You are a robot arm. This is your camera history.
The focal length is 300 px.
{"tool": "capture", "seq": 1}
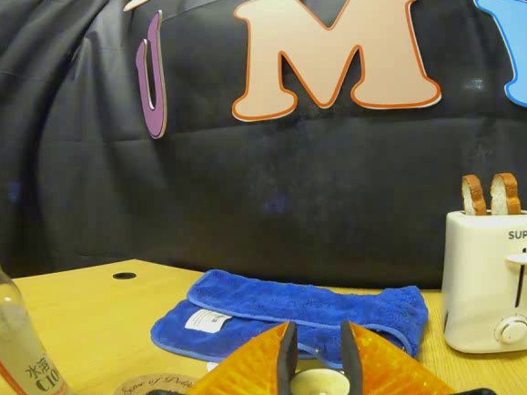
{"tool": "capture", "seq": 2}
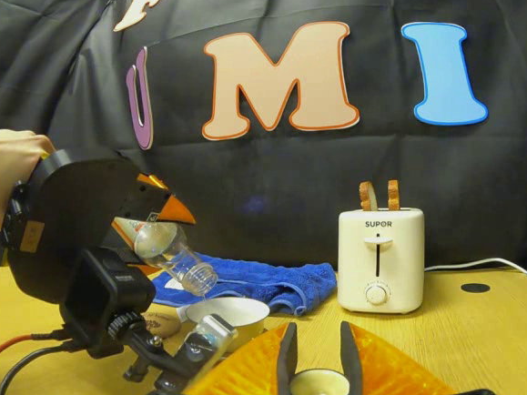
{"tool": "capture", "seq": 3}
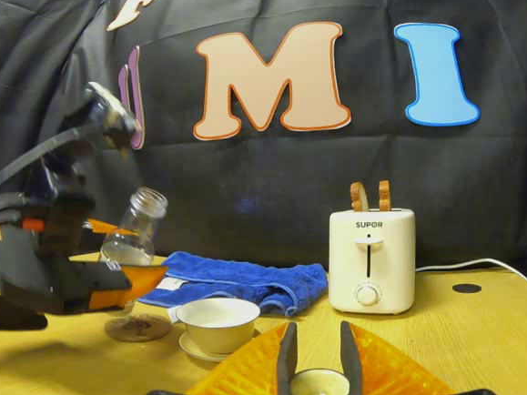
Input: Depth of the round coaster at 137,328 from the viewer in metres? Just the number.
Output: 0.334
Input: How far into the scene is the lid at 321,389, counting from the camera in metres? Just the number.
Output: 0.095
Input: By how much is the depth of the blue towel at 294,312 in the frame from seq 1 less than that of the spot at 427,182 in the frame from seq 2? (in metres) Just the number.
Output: 0.195
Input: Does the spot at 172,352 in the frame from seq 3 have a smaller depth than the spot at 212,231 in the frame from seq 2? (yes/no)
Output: yes
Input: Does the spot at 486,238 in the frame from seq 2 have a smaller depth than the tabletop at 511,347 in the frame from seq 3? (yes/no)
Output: no
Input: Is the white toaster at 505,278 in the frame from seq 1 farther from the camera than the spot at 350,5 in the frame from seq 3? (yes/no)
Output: no
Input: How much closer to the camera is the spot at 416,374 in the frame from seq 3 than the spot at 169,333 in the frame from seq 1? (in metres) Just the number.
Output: 0.234
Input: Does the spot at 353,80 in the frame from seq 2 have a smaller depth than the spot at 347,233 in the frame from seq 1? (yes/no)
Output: no
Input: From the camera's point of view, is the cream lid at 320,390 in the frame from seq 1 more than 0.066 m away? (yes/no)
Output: yes
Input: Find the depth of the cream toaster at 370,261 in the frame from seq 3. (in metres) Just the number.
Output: 0.365
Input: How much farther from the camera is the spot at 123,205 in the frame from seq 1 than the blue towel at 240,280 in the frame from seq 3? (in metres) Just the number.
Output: 0.273
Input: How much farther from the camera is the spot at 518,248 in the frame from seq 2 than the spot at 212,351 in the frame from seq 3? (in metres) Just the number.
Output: 0.176
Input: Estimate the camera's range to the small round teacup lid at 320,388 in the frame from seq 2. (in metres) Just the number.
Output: 0.097
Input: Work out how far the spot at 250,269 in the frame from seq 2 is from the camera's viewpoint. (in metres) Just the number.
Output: 0.544
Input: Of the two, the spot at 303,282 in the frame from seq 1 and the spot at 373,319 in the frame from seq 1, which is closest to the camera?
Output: spot at 373,319 in the frame from seq 1
